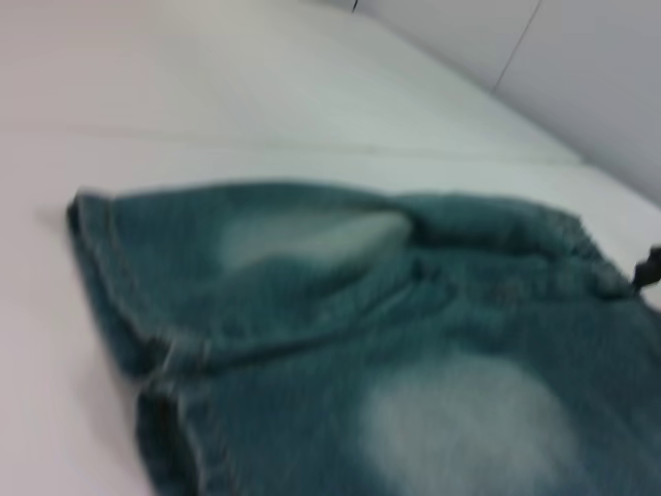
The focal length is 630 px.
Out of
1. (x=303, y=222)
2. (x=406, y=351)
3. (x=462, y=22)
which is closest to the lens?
(x=406, y=351)

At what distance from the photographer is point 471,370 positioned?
0.391m

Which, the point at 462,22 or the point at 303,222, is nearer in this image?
the point at 303,222

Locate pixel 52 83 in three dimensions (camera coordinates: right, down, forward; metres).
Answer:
(-0.227, -0.141, 0.532)

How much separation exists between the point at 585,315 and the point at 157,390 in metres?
0.345

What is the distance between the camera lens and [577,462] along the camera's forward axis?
35.9cm

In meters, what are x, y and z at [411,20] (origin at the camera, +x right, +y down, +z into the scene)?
(0.173, -0.457, 1.250)

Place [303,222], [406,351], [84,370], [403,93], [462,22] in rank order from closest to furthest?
[84,370]
[406,351]
[303,222]
[403,93]
[462,22]

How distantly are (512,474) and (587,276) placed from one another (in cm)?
25.8

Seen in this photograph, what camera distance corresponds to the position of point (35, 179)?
16.08 inches

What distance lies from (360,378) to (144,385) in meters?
0.117

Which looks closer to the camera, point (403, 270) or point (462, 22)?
point (403, 270)

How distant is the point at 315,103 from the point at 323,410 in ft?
1.628

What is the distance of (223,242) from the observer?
0.419m

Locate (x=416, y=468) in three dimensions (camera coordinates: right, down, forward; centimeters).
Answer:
(4.6, 10.7, 31.3)

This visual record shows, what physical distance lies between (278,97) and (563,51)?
57.8 centimetres

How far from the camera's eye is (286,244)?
43.7 cm

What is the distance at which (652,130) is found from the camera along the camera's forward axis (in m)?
0.948

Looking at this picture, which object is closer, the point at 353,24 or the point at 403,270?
the point at 403,270

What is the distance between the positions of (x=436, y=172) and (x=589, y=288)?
22.4 centimetres

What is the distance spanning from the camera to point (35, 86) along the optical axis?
1.689ft

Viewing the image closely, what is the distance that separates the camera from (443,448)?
1.087 feet

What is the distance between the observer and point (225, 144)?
55.7 cm
